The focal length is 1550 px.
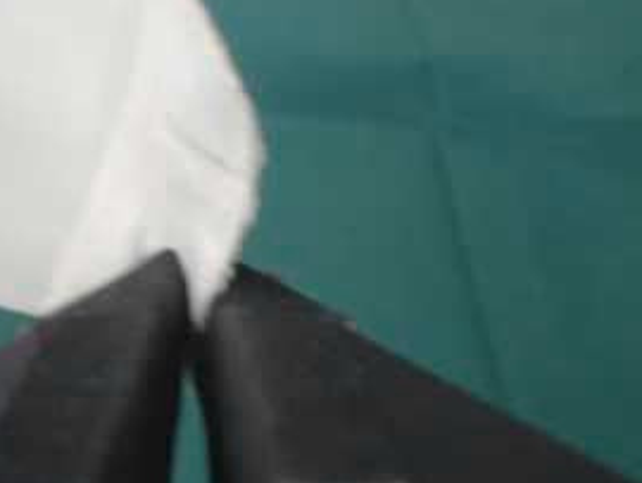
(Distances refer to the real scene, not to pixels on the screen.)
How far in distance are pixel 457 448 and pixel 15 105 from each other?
96 mm

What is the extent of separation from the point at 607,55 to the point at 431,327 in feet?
0.453

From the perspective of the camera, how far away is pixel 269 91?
449 mm

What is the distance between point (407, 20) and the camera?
0.484 m

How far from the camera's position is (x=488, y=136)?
17.68 inches

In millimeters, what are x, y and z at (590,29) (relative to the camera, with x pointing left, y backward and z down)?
(-84, -496, -66)

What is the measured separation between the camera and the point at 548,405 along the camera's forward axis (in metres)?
0.380

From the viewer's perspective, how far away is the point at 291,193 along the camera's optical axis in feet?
1.376

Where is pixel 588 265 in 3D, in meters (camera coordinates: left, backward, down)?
(-0.071, -0.418, 0.006)

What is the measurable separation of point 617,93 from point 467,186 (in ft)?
0.232

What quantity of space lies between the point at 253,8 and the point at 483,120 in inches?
3.14

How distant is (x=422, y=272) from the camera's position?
0.405m

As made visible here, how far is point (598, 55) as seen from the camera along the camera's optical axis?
48.7 cm

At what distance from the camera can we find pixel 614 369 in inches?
15.44

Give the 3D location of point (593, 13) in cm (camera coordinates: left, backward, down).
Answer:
(-8.6, -50.3, -7.3)

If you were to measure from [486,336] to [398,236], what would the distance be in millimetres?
39

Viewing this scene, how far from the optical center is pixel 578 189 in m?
0.439
